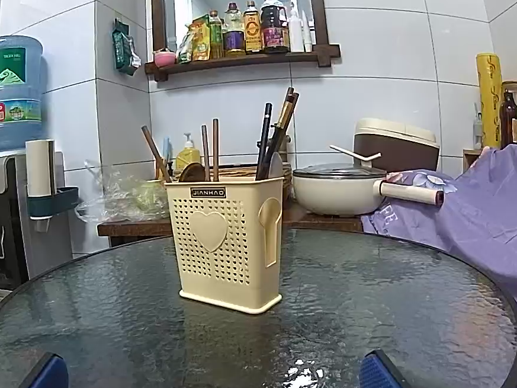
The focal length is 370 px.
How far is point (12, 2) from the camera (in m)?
1.08
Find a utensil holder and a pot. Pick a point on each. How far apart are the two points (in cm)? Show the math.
Utensil holder: pixel (227, 225), depth ≈ 41.9 cm
Pot: pixel (328, 190), depth ≈ 93.0 cm
Difference in the image plane ≈ 32.1 cm
Depth difference = 93.0 - 41.9 = 51.1 cm
Total distance = √(difference in the image plane² + depth difference²) = √(32.1² + 51.1²) = 60.3 cm
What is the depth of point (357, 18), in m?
1.14
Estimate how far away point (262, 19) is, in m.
1.16
